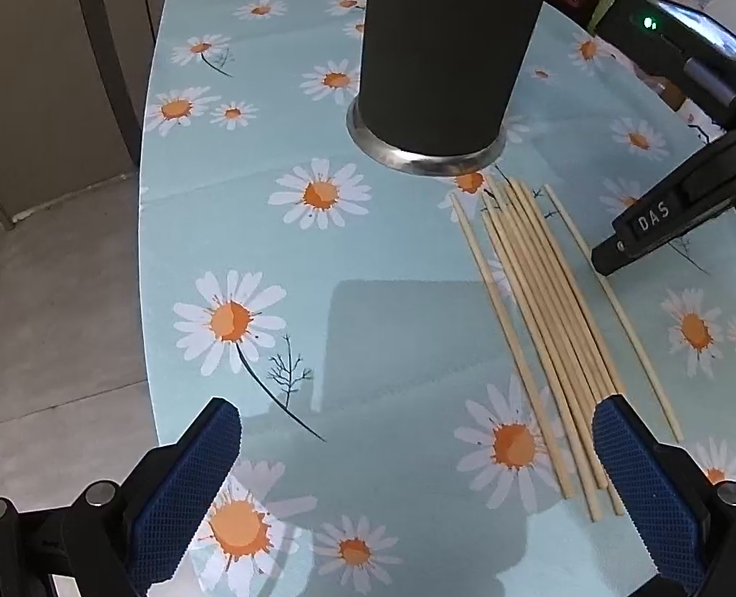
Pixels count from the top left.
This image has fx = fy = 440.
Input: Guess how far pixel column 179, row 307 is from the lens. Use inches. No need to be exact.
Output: roughly 9 in
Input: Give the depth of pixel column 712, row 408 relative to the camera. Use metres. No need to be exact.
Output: roughly 0.21 m
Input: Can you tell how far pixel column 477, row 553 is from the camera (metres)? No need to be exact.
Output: roughly 0.17 m
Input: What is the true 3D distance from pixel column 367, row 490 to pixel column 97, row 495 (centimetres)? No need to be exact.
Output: roughly 14 cm
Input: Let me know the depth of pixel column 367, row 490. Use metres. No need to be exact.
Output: roughly 0.19 m
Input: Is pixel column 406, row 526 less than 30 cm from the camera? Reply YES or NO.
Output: YES
